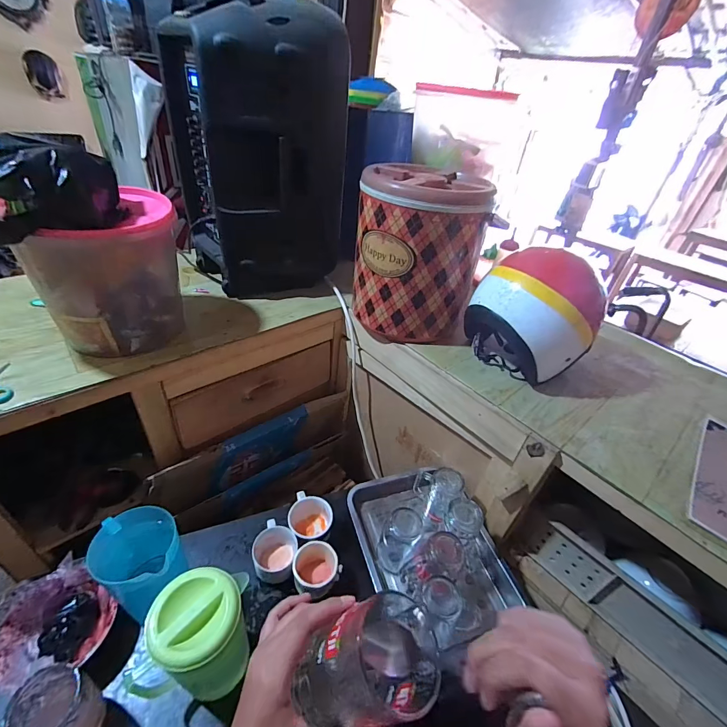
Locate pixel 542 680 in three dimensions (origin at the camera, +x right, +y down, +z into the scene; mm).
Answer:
(98, 173, 198)

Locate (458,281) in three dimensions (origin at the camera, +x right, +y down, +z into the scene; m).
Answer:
(0.197, -0.170, 0.750)

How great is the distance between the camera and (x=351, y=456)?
1.104m

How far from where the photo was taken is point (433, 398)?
796 millimetres

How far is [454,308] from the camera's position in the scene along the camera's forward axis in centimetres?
80.1

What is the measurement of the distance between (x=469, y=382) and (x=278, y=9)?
76.5 cm

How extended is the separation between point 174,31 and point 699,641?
56.36 inches

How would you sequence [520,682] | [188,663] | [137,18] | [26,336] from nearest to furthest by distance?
[520,682], [188,663], [26,336], [137,18]

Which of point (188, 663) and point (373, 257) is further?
point (373, 257)

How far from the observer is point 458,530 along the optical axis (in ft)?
2.241

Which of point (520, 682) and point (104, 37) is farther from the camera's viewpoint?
point (104, 37)

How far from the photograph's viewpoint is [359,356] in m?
0.943

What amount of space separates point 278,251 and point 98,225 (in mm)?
422

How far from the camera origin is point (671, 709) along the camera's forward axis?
0.629 metres

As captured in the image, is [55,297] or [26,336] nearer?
[55,297]

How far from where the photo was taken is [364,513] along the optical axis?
801 millimetres

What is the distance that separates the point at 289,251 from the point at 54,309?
19.80 inches

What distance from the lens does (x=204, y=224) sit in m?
0.921

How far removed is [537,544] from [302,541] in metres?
0.505

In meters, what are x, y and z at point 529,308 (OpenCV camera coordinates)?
(0.294, -0.097, 0.639)

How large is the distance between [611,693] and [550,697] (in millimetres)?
767

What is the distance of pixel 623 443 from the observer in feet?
2.090

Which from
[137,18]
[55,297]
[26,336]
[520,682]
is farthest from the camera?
[137,18]
